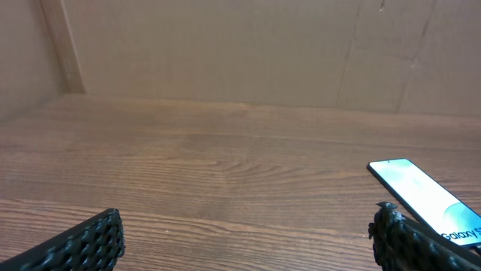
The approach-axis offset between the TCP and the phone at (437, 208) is 0.171 m.
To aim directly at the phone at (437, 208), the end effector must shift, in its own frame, down.
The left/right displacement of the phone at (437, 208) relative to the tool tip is 0.255 m to the right.
